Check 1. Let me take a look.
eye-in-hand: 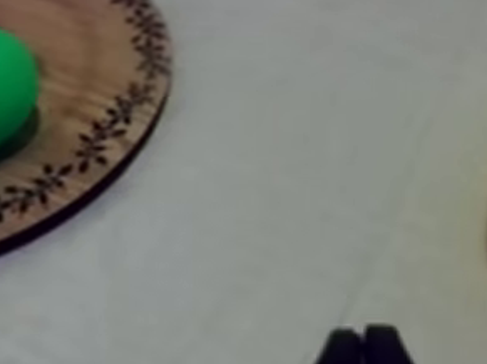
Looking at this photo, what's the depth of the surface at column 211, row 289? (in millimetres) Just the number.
305
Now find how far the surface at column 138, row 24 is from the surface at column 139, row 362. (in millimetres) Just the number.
235
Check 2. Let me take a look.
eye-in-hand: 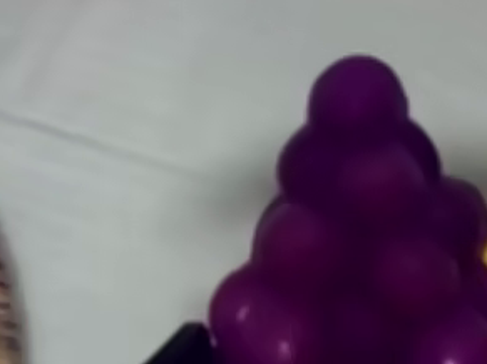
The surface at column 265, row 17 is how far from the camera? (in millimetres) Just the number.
385
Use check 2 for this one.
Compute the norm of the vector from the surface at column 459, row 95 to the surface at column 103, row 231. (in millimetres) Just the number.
219
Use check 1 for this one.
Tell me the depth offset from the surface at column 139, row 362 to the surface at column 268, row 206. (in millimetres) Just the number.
69
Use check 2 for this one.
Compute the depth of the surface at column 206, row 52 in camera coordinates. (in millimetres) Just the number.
385
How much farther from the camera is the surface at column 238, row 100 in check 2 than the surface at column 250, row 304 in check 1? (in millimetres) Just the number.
74
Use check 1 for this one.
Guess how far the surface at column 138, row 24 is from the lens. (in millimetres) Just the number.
422
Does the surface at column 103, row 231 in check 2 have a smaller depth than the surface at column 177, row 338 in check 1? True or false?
False
